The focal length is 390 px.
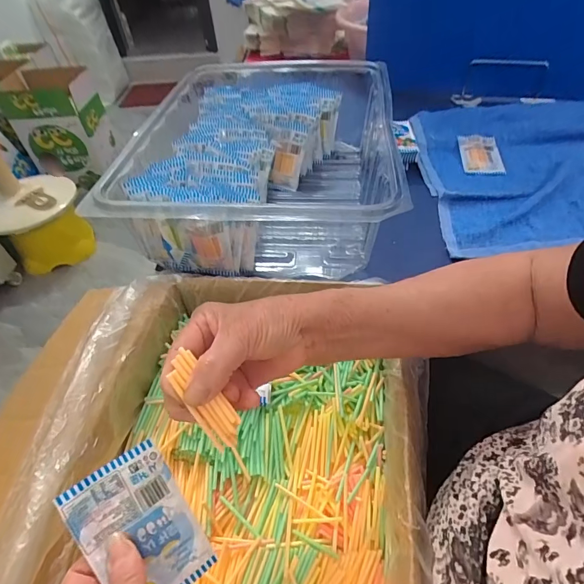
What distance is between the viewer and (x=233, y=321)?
0.272 meters

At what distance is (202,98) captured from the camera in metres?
0.711

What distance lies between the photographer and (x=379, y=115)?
57.5 cm

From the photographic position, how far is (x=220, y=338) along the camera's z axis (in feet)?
0.854

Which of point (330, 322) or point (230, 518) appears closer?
point (330, 322)

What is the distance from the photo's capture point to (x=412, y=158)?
26.24 inches

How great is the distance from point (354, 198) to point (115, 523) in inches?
20.58

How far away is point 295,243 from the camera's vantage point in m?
0.551

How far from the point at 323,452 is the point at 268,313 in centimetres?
18.9

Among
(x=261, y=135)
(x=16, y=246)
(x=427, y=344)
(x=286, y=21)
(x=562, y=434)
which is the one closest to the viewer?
(x=562, y=434)

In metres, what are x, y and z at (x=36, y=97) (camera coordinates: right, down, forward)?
(-1.055, -0.803, 1.611)

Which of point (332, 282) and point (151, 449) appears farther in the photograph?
point (332, 282)

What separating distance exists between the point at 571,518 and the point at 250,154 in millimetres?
539

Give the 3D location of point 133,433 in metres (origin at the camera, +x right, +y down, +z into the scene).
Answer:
(-0.164, 0.146, 0.404)

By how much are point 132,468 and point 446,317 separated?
0.847ft

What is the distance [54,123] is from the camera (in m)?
1.660

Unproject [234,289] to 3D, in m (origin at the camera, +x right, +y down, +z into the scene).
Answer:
(-0.069, -0.003, 0.468)

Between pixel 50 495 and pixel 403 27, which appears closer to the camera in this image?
pixel 50 495

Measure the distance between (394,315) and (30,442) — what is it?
34.2 cm

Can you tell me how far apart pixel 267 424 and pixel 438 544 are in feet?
0.613

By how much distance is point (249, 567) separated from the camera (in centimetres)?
33.8

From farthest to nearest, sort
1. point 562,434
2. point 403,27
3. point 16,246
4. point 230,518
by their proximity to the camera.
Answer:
point 16,246 > point 403,27 > point 230,518 > point 562,434

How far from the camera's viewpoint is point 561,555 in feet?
0.681
